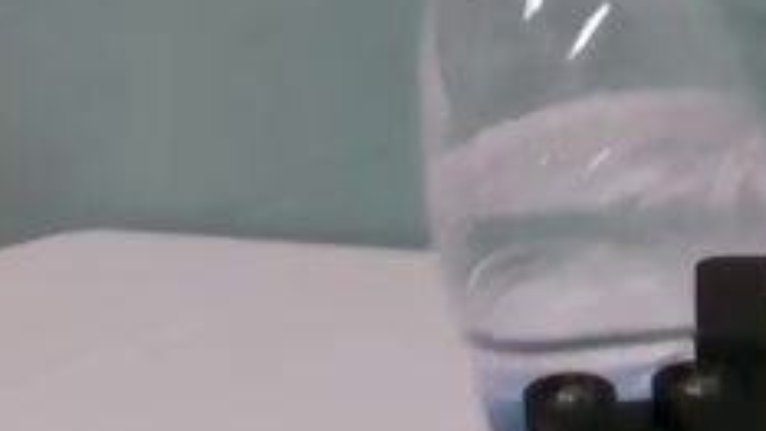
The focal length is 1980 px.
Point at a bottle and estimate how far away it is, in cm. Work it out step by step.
Pixel: (596, 136)
Edge pixels: (430, 190), (756, 112)
Apparent size = √((756 − 430)² + (190 − 112)²) = 335 px
Real size ≈ 5.8 cm
Distance = focal length × real size / apparent size = 1980 × 5.8 / 335 = 34.3 cm
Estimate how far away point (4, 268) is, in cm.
99.7
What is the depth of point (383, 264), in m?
0.848
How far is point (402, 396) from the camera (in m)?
0.690
